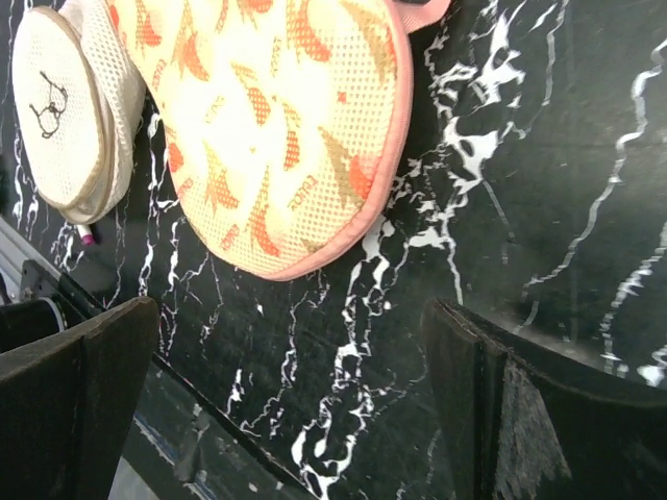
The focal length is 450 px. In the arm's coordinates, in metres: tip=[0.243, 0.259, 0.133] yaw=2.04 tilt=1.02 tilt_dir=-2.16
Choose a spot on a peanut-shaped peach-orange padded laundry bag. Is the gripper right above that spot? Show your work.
Peanut-shaped peach-orange padded laundry bag: pixel (277, 75)
Where the gripper would land: (426, 279)
Offset right in the picture ≈ -0.063 m
Offset up in the picture ≈ 0.107 m
Picture right, in the arm's axes = (cos(yaw), sin(yaw)) = (cos(2.04), sin(2.04)) = (-0.452, 0.892)
Picture up, in the arm's axes = (-sin(yaw), cos(yaw)) = (-0.892, -0.452)
Move = offset right · picture right + offset up · picture up = -0.063 · (-0.452, 0.892) + 0.107 · (-0.892, -0.452) = (-0.067, -0.105) m
Goal = tip + move = (0.243, 0.259) + (-0.067, -0.105) = (0.176, 0.154) m
Length of the move = √((-0.067)² + (-0.105)²) = 0.125 m
Lined up (within 0.02 m)? 0.125 ≥ 0.02, so no
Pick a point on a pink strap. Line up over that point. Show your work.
Pink strap: pixel (415, 20)
Where the gripper would land: (426, 279)
Offset right in the picture ≈ 0.012 m (measured parallel to the ground, though from here the point appears left of the landing spot)
Offset up in the picture ≈ 0.116 m
Picture right, in the arm's axes = (cos(yaw), sin(yaw)) = (cos(2.04), sin(2.04)) = (-0.452, 0.892)
Picture up, in the arm's axes = (-sin(yaw), cos(yaw)) = (-0.892, -0.452)
Move = offset right · picture right + offset up · picture up = 0.012 · (-0.452, 0.892) + 0.116 · (-0.892, -0.452) = (-0.109, -0.042) m
Goal = tip + move = (0.243, 0.259) + (-0.109, -0.042) = (0.134, 0.217) m
Length of the move = √((-0.109)² + (-0.042)²) = 0.117 m
Lined up before the move (within 0.02 m)? 0.117 ≥ 0.02, so no
